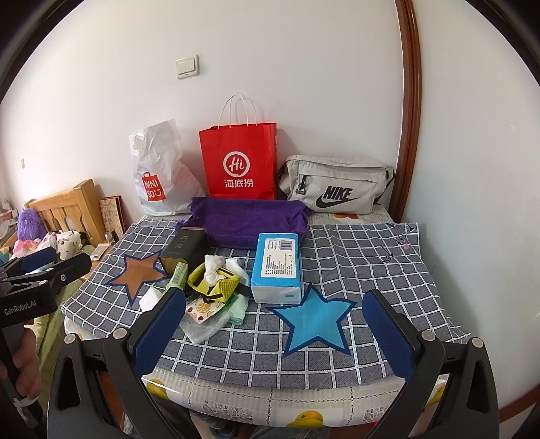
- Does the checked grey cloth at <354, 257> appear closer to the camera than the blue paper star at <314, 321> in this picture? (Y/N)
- N.
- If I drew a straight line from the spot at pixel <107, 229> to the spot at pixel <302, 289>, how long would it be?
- About 107 cm.
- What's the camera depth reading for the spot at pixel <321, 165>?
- About 61 cm.
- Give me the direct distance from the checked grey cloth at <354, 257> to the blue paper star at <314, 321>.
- About 21 cm.
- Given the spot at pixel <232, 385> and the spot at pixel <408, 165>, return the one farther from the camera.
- The spot at pixel <408, 165>.
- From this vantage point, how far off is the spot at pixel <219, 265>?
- About 42 cm.
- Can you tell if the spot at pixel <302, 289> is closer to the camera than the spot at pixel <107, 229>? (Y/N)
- Y.
